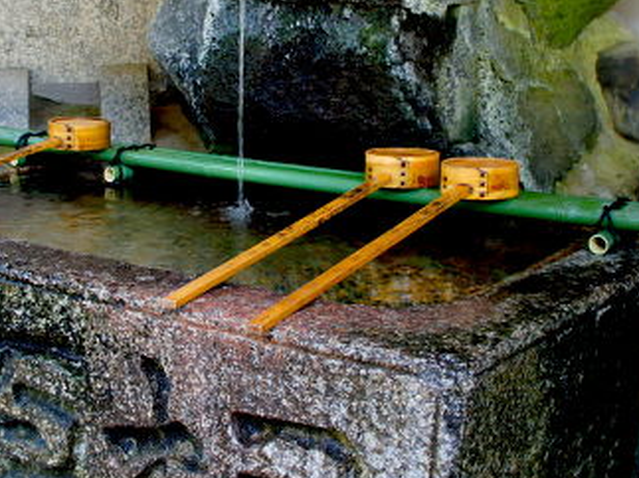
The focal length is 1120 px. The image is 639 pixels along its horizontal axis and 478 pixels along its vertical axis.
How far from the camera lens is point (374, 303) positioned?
2176 mm

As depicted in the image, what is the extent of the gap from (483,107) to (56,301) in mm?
1521

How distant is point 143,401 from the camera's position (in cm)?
227

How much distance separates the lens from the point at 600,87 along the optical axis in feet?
14.0

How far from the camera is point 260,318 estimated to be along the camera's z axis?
205 centimetres

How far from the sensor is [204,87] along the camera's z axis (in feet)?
10.8

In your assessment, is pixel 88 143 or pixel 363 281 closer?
pixel 363 281

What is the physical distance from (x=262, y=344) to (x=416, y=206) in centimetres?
86

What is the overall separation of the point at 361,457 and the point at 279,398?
0.18 metres

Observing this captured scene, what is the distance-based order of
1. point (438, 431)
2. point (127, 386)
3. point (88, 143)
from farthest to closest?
1. point (88, 143)
2. point (127, 386)
3. point (438, 431)

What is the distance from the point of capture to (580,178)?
12.4 ft

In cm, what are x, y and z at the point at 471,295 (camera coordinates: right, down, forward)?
(29, 11, 222)

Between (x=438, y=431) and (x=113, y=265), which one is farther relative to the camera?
(x=113, y=265)

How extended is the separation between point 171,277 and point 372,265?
441 millimetres

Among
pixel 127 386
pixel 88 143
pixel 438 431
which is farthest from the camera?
pixel 88 143

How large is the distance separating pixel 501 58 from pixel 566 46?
0.67 metres

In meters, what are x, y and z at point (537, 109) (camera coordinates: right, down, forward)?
(0.69, -0.42, 3.61)

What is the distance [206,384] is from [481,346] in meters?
0.54

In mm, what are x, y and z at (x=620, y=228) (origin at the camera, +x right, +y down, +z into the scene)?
(643, -26, 2453)

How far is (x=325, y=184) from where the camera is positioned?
2.72 meters

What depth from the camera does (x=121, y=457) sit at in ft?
7.76

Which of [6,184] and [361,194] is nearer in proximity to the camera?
[361,194]

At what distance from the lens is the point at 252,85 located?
3.20m
